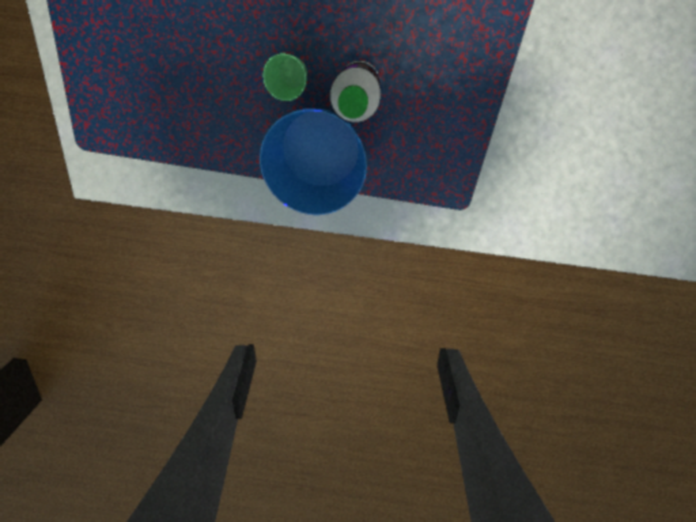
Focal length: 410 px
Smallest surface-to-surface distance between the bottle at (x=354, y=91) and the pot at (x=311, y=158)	0.6 cm
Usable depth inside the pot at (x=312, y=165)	7.1 cm
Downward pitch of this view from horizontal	59 deg
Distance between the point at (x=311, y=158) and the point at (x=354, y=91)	18.3 cm
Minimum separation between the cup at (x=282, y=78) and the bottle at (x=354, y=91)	3.3 cm
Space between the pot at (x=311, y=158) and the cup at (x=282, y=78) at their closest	1.3 cm
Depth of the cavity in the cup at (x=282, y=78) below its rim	5.0 cm
